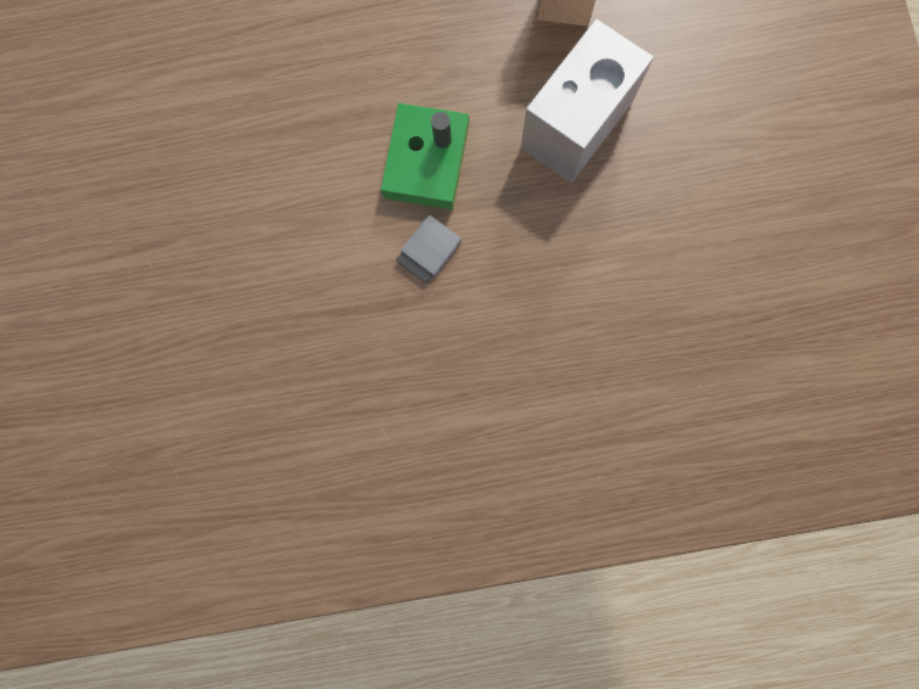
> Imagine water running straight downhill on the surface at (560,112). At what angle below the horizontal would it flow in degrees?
0
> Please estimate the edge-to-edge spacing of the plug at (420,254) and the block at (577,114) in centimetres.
9.4
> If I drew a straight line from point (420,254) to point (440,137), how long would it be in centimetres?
9.3
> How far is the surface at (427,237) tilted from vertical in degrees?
90
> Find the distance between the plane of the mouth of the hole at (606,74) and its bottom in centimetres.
1.3
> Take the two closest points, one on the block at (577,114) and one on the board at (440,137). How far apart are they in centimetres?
4.6
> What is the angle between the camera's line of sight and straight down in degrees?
7
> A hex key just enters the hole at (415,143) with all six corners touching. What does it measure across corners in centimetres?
1.3
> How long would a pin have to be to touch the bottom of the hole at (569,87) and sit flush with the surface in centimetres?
0.6
